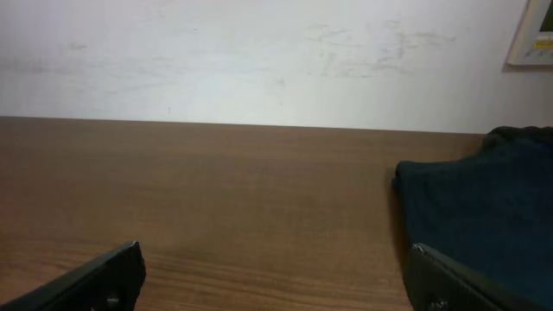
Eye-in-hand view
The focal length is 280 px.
**Question:** how much to nudge the hand left or right for the black garment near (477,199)
Roughly is fine. Spell it out.
**Answer:** right: twenty-six centimetres

**Question:** Forward gap along the tool axis between gripper tips and the black garment? Roughly is fine. Spell it out.
**Answer:** twenty-three centimetres

